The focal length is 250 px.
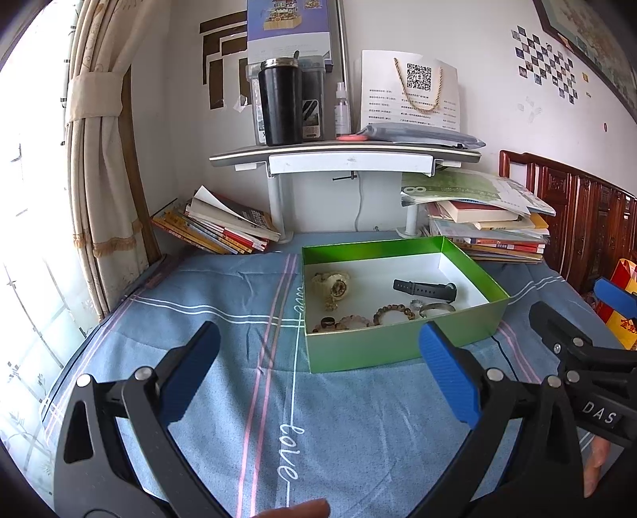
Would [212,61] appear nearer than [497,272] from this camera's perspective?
No

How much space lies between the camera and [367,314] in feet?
1.193

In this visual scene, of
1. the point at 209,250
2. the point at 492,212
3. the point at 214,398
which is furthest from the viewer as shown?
the point at 209,250

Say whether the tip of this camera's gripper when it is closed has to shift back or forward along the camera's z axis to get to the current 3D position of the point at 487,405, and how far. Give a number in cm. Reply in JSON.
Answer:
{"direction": "back", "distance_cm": 8.0}

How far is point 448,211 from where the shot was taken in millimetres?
423

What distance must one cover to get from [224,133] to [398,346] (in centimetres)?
63.6

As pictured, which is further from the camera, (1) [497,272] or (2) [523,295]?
(1) [497,272]

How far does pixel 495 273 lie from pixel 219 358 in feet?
1.712

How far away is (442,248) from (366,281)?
167 millimetres

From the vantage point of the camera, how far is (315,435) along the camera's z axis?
0.201 metres

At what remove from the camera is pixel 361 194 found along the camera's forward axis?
2.127 feet

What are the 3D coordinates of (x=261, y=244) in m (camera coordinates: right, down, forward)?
(-0.131, -0.021, 0.554)

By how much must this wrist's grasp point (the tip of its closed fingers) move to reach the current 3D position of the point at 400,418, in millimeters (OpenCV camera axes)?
(88, 143, 78)

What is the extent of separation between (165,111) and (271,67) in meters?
0.424

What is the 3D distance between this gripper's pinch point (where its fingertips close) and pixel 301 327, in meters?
0.234

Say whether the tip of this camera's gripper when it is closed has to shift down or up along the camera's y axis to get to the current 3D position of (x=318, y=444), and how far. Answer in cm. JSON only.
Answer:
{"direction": "down", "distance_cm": 15.7}

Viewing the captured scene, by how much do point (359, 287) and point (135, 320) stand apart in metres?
0.424

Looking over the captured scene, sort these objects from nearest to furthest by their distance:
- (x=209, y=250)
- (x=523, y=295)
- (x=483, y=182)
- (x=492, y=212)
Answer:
1. (x=523, y=295)
2. (x=492, y=212)
3. (x=483, y=182)
4. (x=209, y=250)

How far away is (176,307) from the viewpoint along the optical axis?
0.392m

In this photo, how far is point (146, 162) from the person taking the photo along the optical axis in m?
0.469

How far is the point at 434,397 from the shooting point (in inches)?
8.82

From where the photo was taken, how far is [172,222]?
52.5 centimetres

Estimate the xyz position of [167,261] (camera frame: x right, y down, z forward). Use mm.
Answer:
(-378, 22, 528)

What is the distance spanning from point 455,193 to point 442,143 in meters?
0.092

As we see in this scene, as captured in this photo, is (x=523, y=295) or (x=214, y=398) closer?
(x=214, y=398)

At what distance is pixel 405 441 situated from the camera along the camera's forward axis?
0.182 m

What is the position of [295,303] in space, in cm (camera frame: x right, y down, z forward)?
(-3.8, 8.4, 39.9)
